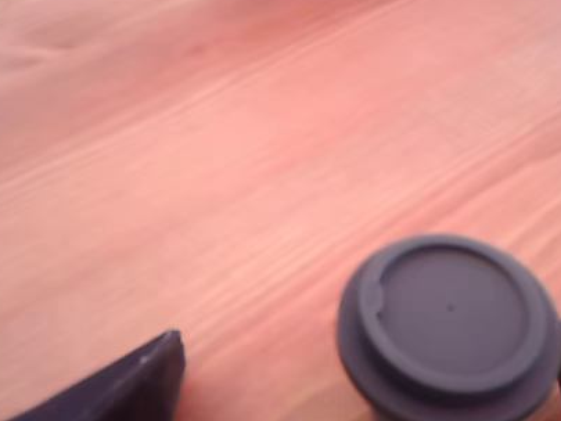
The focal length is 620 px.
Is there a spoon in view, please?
No, there is no spoon in view.
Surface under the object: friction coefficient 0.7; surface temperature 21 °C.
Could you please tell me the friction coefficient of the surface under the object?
It is 0.7.
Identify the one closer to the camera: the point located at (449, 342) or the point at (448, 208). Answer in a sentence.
The nearer to the camera, of the point located at (449, 342) and the point at (448, 208), is the point located at (449, 342).
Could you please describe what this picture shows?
The picture shows a dark, round, lid-like object on a pinkish-orange wood-grain surface, with part of a dark gripper finger at the lower left edge.
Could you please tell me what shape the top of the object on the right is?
Its top is round.
